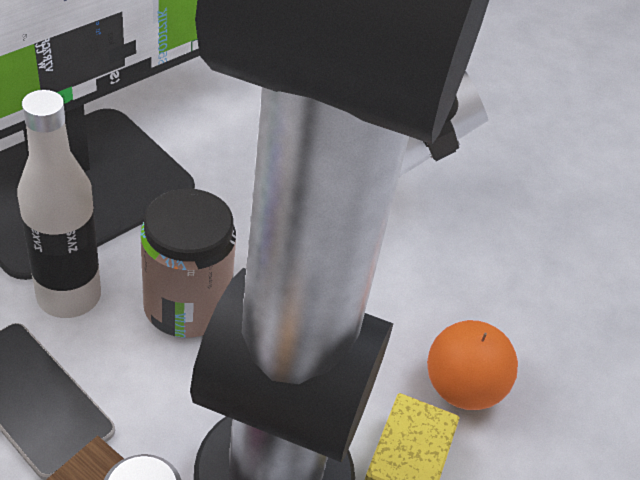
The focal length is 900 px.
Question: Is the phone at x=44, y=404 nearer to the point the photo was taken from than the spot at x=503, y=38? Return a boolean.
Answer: true

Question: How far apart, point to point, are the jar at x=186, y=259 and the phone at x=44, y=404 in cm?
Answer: 17.3 centimeters

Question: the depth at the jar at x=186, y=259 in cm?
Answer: 75.4 centimeters

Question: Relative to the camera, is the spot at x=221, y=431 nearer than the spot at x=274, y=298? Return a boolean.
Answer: false

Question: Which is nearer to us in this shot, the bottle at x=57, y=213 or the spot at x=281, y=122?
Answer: the spot at x=281, y=122

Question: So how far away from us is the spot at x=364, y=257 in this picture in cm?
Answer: 48.6 centimeters

